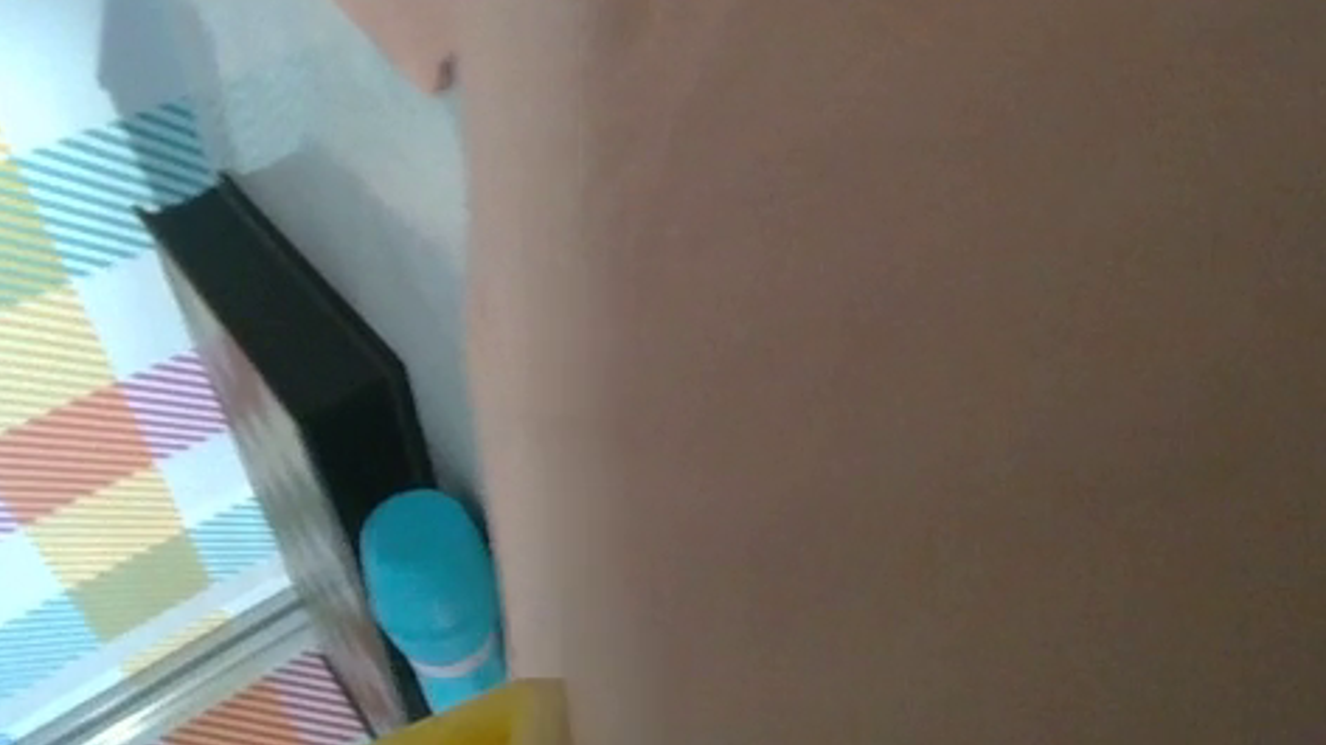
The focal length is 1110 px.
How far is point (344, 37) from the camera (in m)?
0.297
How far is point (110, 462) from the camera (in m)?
0.691
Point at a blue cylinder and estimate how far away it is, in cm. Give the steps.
Location: (425, 563)
Endpoints: (375, 617), (492, 578)
Size in pixels = √((492 - 375)² + (617 - 578)²) = 123 px
Real size ≈ 4.4 cm
Distance = focal length · real size / size in pixels = 1110 · 4.4 / 123 = 39.7 cm
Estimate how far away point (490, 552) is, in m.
0.388
